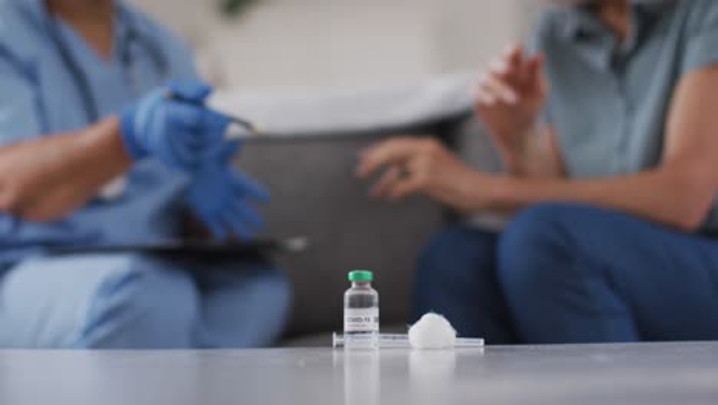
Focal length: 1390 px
Q: Give me the depth of the blue latex glove at (174, 126).
A: approx. 7.4 feet
